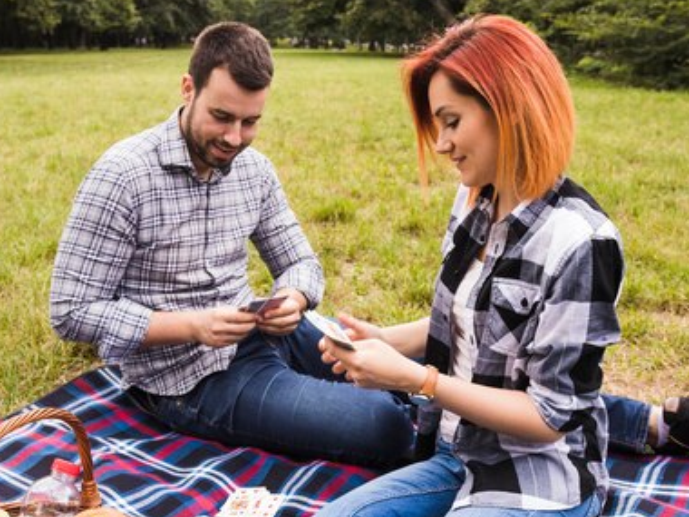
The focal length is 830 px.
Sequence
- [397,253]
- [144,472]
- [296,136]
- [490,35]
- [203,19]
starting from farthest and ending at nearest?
[203,19] → [296,136] → [397,253] → [144,472] → [490,35]

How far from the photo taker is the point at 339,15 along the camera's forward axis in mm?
36220

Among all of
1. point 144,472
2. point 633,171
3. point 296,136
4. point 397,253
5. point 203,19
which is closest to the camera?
point 144,472

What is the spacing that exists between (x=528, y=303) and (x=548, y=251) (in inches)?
6.2

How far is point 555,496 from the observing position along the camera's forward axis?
232 cm

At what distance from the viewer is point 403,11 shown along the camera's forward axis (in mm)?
32663

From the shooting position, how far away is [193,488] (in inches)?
121

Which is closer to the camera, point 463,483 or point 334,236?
point 463,483

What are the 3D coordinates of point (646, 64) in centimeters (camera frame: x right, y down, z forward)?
(567, -364, 1539)

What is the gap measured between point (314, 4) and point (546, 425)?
36060 millimetres

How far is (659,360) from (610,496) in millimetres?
1294

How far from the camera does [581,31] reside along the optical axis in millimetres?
16972

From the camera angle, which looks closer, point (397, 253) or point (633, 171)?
point (397, 253)

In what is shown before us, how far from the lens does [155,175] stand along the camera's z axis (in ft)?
10.3

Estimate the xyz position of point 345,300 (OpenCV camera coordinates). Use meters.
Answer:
(0.01, 0.25, 4.92)

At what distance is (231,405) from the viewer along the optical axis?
3.25 m

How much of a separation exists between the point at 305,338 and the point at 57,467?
4.55 feet

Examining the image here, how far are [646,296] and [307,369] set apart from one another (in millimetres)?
2223

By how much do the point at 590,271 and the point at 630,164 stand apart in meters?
6.61

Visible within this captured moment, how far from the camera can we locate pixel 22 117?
40.2 ft

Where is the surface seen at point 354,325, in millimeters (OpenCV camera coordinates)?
(34, 221, 2714)

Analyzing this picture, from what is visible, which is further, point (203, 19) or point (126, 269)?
point (203, 19)

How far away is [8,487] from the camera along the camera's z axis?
3.03 meters
